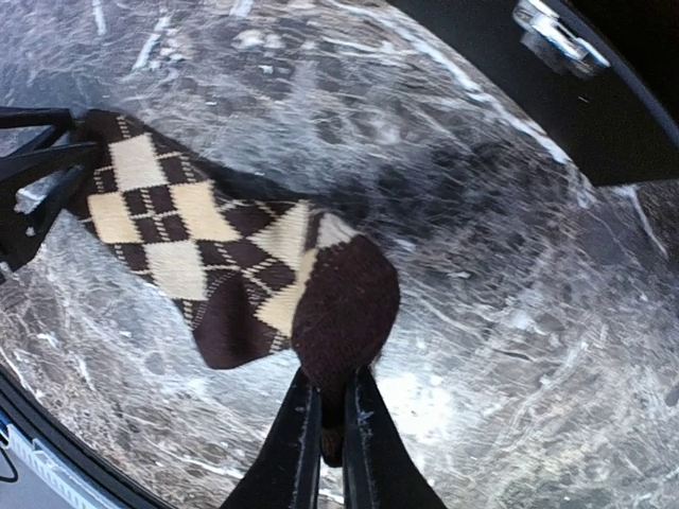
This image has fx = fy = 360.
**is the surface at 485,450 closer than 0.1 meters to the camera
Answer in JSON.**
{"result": false}

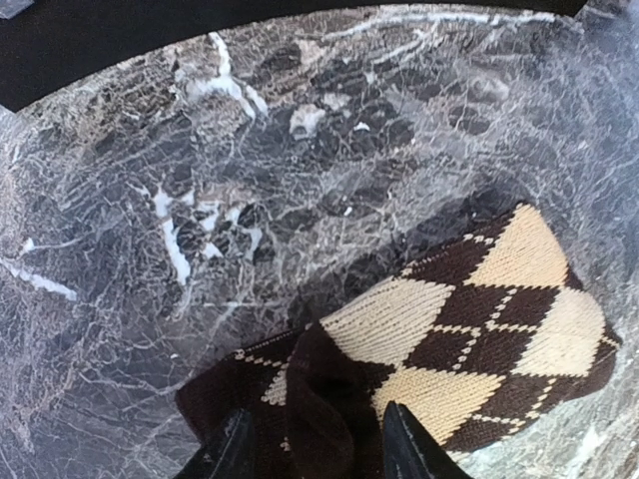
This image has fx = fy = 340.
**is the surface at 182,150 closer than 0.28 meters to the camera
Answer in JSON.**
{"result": true}

